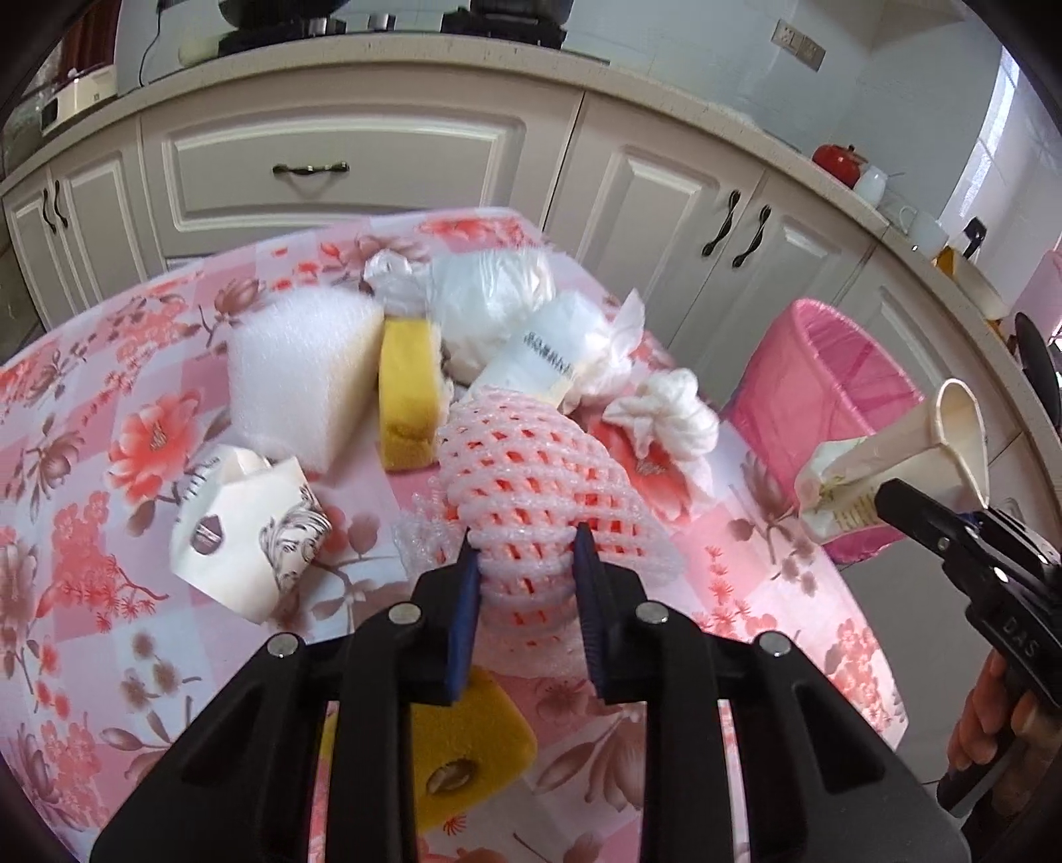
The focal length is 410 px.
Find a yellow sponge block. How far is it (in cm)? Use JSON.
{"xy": [415, 403], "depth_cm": 16.2}
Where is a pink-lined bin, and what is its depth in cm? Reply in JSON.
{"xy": [816, 382], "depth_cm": 23.2}
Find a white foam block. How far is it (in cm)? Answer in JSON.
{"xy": [304, 360], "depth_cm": 14.3}
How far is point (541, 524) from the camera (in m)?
0.106
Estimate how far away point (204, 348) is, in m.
0.209
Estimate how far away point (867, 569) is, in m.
0.500
